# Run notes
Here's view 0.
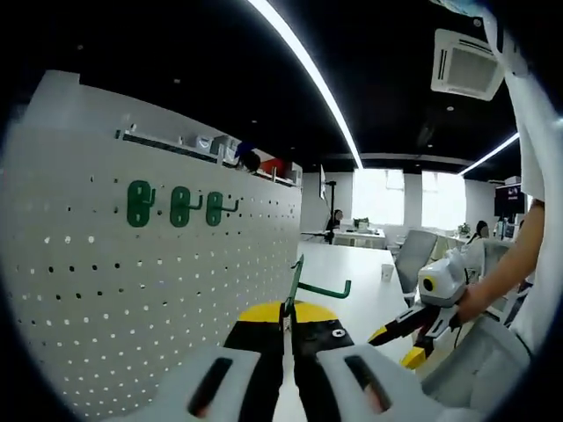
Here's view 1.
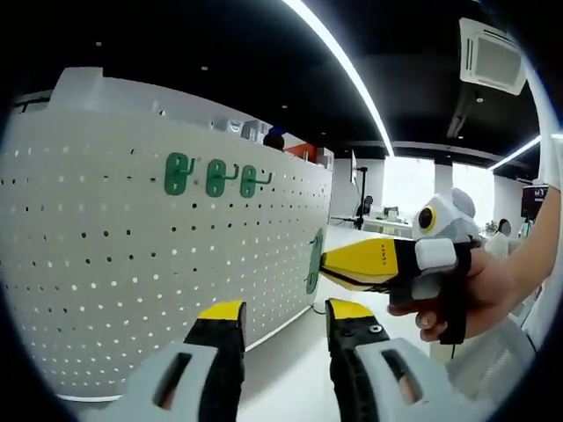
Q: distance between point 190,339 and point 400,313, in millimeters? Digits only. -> 157
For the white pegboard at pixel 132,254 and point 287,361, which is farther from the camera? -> point 287,361
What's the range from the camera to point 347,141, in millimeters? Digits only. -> 4457
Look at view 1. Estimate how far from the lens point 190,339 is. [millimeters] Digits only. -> 61
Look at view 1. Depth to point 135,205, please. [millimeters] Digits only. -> 137
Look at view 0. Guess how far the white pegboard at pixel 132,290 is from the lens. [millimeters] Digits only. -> 129
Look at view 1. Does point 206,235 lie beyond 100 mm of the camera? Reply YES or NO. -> YES
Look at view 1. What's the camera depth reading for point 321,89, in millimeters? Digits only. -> 2462
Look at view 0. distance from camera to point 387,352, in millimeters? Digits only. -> 305
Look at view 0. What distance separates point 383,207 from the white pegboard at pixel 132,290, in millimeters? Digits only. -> 5657
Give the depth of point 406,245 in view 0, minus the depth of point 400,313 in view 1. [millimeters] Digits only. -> 1016
